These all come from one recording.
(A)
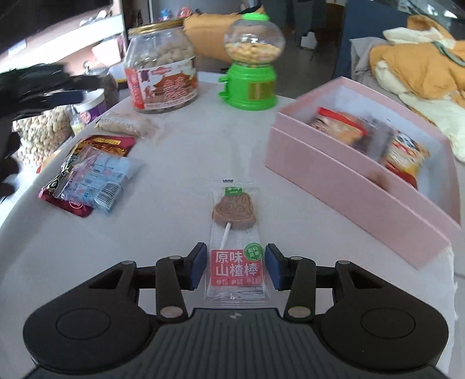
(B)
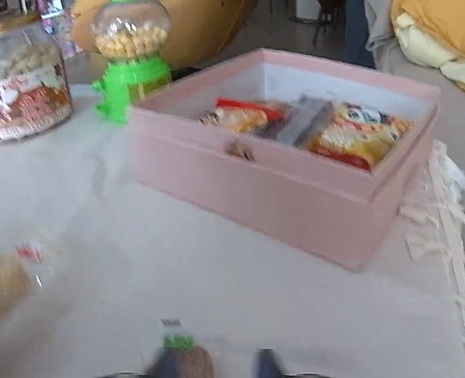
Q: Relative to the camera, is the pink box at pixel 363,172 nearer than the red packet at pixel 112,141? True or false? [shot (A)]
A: true
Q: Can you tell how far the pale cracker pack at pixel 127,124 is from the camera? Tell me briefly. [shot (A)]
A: 25.9 centimetres or so.
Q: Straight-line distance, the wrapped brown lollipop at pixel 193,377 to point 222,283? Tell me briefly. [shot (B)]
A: That's roughly 7.2 centimetres.
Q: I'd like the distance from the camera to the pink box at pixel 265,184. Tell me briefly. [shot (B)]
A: Roughly 26.3 centimetres from the viewpoint.
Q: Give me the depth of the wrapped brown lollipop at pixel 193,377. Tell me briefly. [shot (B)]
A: I'd estimate 18.4 centimetres.
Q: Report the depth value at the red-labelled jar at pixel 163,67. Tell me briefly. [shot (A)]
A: The depth is 25.4 centimetres.
